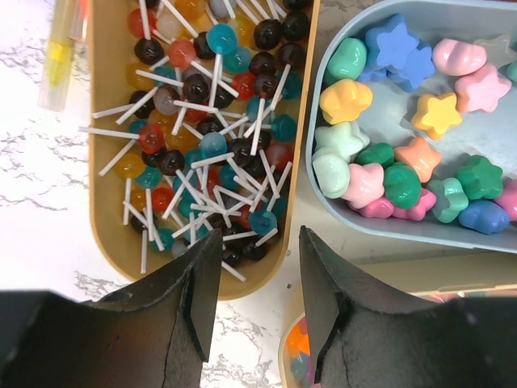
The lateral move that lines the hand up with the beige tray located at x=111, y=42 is 7.3cm left.
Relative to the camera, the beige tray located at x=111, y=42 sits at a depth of 15.4cm.
